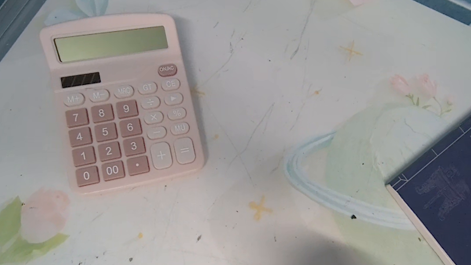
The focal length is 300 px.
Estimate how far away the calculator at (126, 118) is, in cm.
25.5
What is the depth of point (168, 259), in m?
0.260
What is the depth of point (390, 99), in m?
0.346
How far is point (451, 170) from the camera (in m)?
0.317
